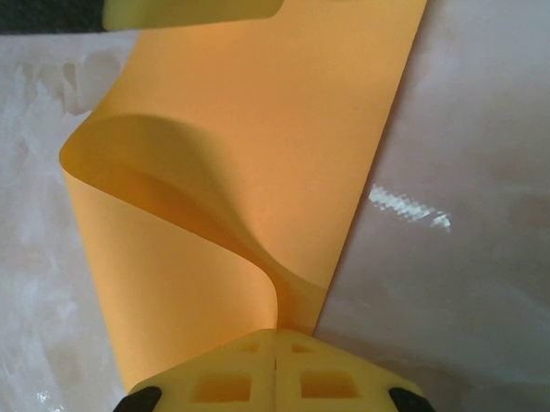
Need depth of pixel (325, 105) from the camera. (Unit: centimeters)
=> 8.9 cm.
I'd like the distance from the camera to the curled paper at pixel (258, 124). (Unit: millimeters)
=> 98 mm from the camera.
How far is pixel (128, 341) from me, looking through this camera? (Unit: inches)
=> 4.8 in or so.
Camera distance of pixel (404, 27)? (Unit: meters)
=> Roughly 0.080 m from the viewpoint.
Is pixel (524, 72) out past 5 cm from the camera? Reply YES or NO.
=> YES.
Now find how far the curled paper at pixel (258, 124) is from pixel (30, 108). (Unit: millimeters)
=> Around 130 mm.
